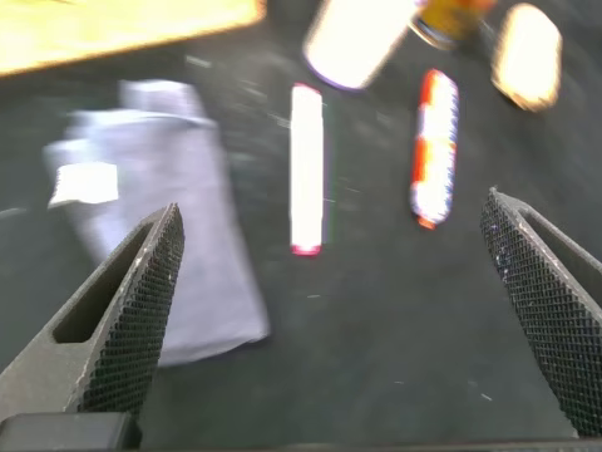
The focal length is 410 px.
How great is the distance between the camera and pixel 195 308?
250mm

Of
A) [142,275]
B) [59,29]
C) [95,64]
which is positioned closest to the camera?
[142,275]

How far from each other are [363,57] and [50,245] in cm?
28.2

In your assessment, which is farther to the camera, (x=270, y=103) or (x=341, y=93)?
(x=341, y=93)

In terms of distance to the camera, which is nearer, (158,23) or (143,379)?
(143,379)

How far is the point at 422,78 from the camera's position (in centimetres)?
42.8

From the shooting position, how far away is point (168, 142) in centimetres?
27.3

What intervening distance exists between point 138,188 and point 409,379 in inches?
9.18

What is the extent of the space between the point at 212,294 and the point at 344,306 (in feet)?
0.332

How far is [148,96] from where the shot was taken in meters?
0.285

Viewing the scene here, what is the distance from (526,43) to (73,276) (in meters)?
0.516

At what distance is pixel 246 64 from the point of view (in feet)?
1.164

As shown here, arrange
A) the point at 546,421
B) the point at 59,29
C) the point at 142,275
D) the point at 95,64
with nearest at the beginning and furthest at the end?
the point at 142,275, the point at 59,29, the point at 95,64, the point at 546,421

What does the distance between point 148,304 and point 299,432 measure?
0.202m

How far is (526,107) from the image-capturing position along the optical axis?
0.466 meters

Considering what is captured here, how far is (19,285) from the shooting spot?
238mm

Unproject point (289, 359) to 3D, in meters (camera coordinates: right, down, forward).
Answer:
(-0.008, 0.090, 0.274)

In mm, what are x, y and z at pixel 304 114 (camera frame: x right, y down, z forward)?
(3, -96, 350)

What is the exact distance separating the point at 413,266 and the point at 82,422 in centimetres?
30.5

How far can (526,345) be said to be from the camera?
34.8cm

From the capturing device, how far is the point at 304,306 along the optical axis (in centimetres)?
29.2

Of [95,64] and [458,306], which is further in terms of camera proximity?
[458,306]

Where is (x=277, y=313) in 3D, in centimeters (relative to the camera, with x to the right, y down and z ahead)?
(-1.6, 6.1, 28.4)
